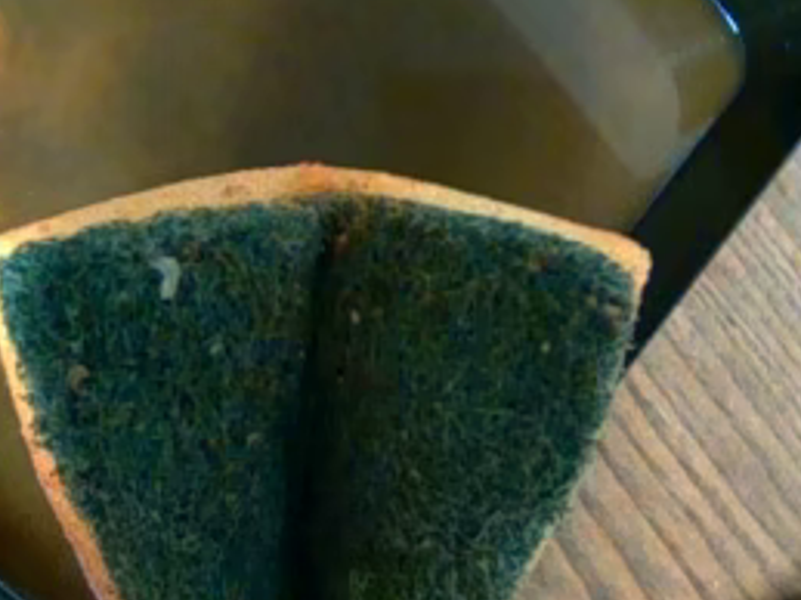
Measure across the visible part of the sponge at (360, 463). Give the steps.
Physical size ≈ 4.2 cm
Edges: (75, 548), (615, 389)
Size in the image = √((615 - 75)² + (548 - 389)²) = 563 px
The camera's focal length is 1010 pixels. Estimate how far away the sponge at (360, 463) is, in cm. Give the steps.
Distance from the camera = focal length · physical size / size in the image = 1010 · 4.2 / 563 = 7.5 cm
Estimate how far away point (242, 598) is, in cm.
7.5
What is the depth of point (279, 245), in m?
0.08
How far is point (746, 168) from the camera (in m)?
0.27
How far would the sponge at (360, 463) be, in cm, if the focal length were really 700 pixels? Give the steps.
Distance from the camera = focal length · physical size / size in the image = 700 · 4.2 / 563 = 5.2 cm
